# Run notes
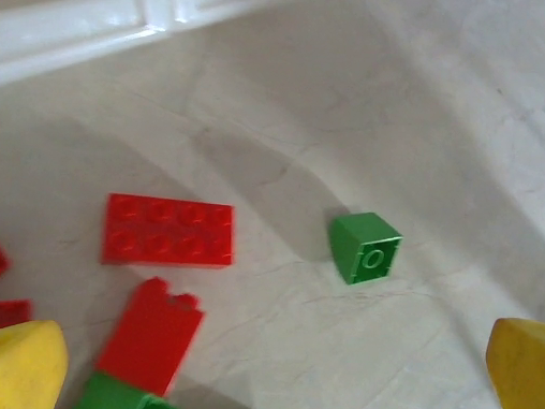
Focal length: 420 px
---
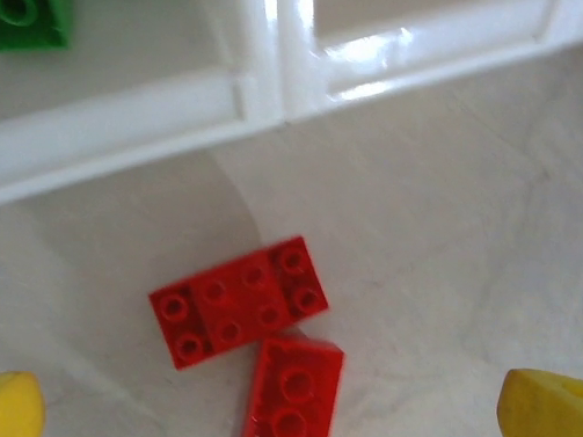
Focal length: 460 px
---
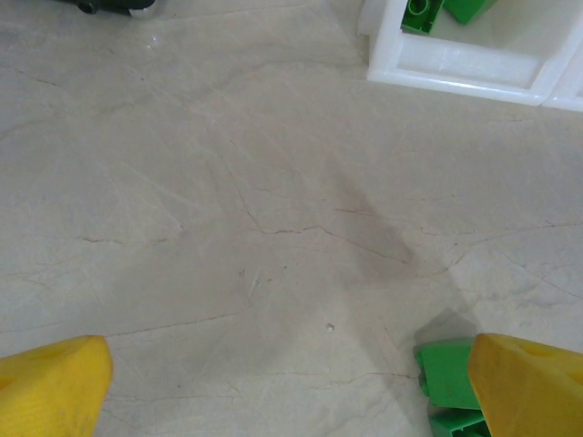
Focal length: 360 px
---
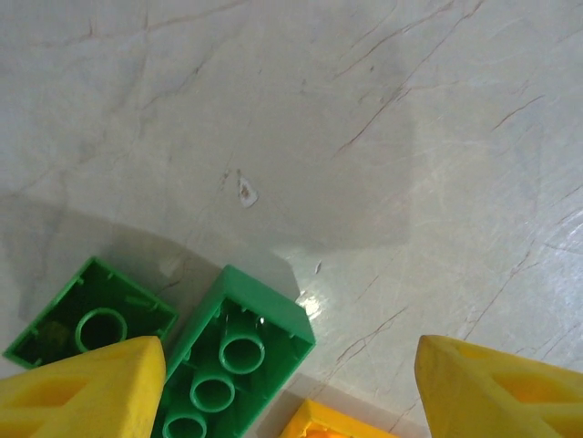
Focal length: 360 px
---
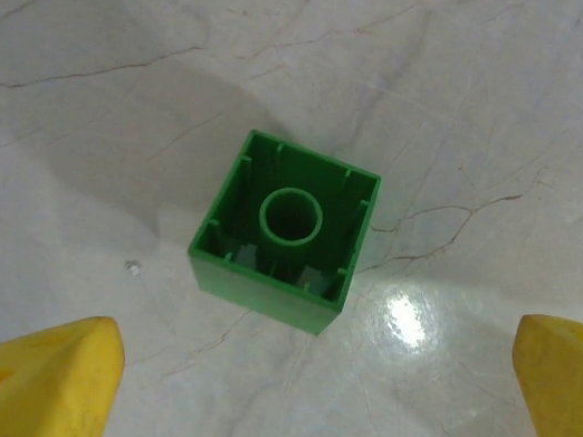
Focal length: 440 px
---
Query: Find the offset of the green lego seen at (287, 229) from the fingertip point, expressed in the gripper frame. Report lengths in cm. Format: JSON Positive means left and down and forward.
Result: {"left_cm": 0.7, "down_cm": -1.3, "forward_cm": 2.3}
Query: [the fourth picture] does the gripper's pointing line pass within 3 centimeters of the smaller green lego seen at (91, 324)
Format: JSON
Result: {"estimate": false}
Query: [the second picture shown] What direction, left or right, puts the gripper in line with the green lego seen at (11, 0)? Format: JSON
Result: {"estimate": "left"}
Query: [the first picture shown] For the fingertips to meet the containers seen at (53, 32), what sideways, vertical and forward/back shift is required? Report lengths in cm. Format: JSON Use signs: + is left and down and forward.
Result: {"left_cm": 9.9, "down_cm": -5.1, "forward_cm": 13.2}
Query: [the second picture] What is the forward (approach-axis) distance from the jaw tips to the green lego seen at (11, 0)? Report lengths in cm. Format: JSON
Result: {"estimate_cm": 11.7}
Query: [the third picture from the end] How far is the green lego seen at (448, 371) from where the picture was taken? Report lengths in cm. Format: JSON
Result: {"estimate_cm": 19.4}
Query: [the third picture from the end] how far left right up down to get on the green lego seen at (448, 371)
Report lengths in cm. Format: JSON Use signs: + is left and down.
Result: {"left_cm": -8.8, "down_cm": 8.8}
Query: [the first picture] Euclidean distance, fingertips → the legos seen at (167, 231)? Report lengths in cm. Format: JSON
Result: {"estimate_cm": 12.3}
